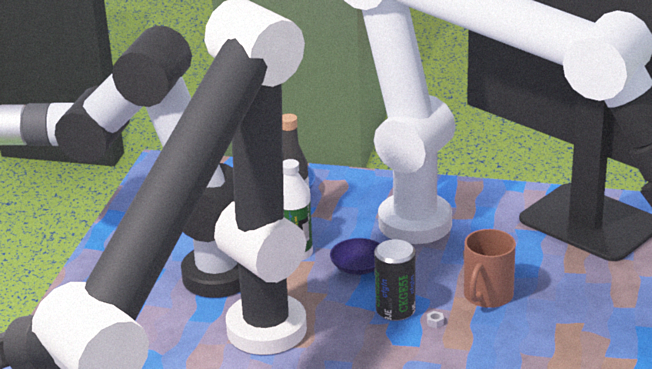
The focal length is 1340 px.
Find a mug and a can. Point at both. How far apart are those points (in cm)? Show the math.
Mug: at (489, 267), depth: about 218.5 cm
Can: at (395, 280), depth: about 215.8 cm
Difference in the image plane: about 15.5 cm
Depth difference = 218.5 - 215.8 = 2.7 cm
Distance = sqrt(difference in the image plane^2 + depth difference^2) = sqrt(15.5^2 + 2.7^2) = 15.7 cm
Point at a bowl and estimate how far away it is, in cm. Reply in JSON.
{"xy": [354, 255], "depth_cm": 236.4}
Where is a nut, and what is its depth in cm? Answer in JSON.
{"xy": [435, 319], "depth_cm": 218.2}
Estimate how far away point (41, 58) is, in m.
3.917
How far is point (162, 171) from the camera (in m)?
1.738
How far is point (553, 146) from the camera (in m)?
4.073
